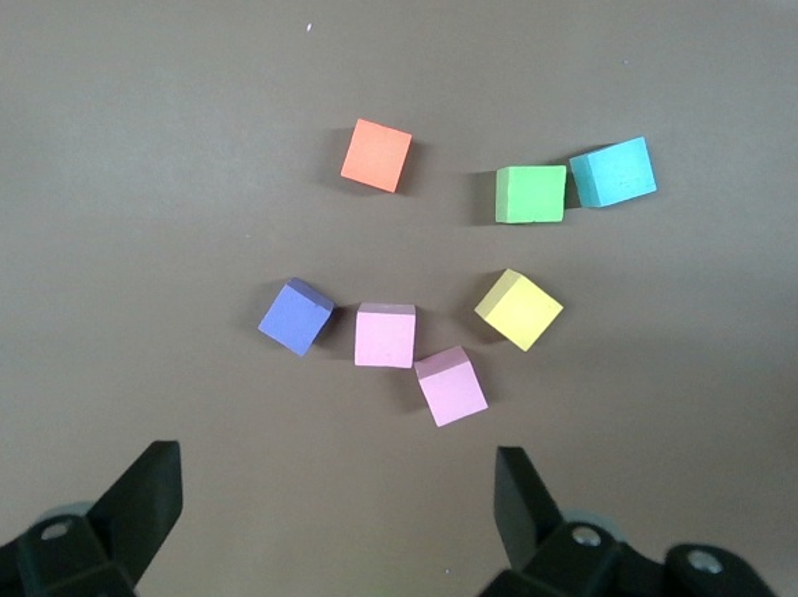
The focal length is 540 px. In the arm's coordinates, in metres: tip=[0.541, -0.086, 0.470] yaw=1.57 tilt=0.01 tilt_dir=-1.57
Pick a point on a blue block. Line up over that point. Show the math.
Blue block: at (300, 313)
Going straight down, the gripper lands at: (369, 289)
Error right in the picture ≈ -0.074 m
Error up in the picture ≈ -0.018 m
Picture right, in the arm's axes = (cos(yaw), sin(yaw)) = (cos(1.57), sin(1.57)) = (0.001, 1.000)
Picture up, in the arm's axes = (-sin(yaw), cos(yaw)) = (-1.000, 0.001)
Move = error right × picture right + error up × picture up = -0.074 × (0.001, 1.000) + (-0.018) × (-1.000, 0.001) = (0.018, -0.074) m
New position = tip + move = (0.541, -0.086) + (0.018, -0.074) = (0.559, -0.160) m
Length of the move = √(0.018² + (-0.074)²) = 0.076 m
Lined up before the move (within 0.02 m)? 0.076 ≥ 0.02, so no
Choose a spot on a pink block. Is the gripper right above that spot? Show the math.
Pink block: at (446, 377)
Going straight down, the gripper lands at: (369, 289)
Error right in the picture ≈ 0.084 m
Error up in the picture ≈ -0.091 m
Picture right, in the arm's axes = (cos(yaw), sin(yaw)) = (cos(1.57), sin(1.57)) = (0.001, 1.000)
Picture up, in the arm's axes = (-sin(yaw), cos(yaw)) = (-1.000, 0.001)
Move = error right × picture right + error up × picture up = 0.084 × (0.001, 1.000) + (-0.091) × (-1.000, 0.001) = (0.091, 0.084) m
New position = tip + move = (0.541, -0.086) + (0.091, 0.084) = (0.632, -0.002) m
Length of the move = √(0.091² + 0.084²) = 0.124 m
Lined up (within 0.02 m)? 0.124 ≥ 0.02, so no
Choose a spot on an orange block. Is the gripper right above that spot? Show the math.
Orange block: at (378, 148)
Going straight down, the gripper lands at: (369, 289)
Error right in the picture ≈ 0.016 m
Error up in the picture ≈ 0.157 m
Picture right, in the arm's axes = (cos(yaw), sin(yaw)) = (cos(1.57), sin(1.57)) = (0.001, 1.000)
Picture up, in the arm's axes = (-sin(yaw), cos(yaw)) = (-1.000, 0.001)
Move = error right × picture right + error up × picture up = 0.016 × (0.001, 1.000) + 0.157 × (-1.000, 0.001) = (-0.157, 0.016) m
New position = tip + move = (0.541, -0.086) + (-0.157, 0.016) = (0.384, -0.070) m
Length of the move = √((-0.157)² + 0.016²) = 0.158 m
Lined up (within 0.02 m)? 0.158 ≥ 0.02, so no
